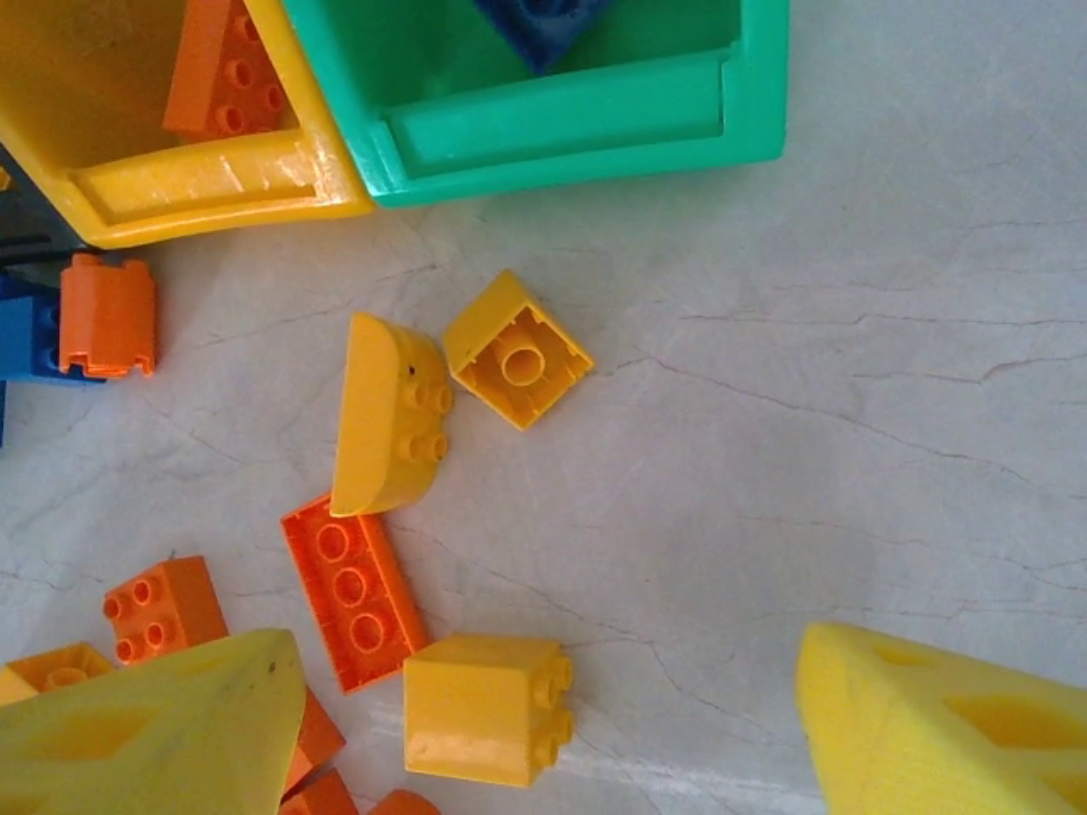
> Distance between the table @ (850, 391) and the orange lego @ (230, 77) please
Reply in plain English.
I get 22.7 cm.
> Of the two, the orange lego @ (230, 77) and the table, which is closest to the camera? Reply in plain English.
The table.
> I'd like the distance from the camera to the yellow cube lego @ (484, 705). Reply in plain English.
It's 18.3 cm away.
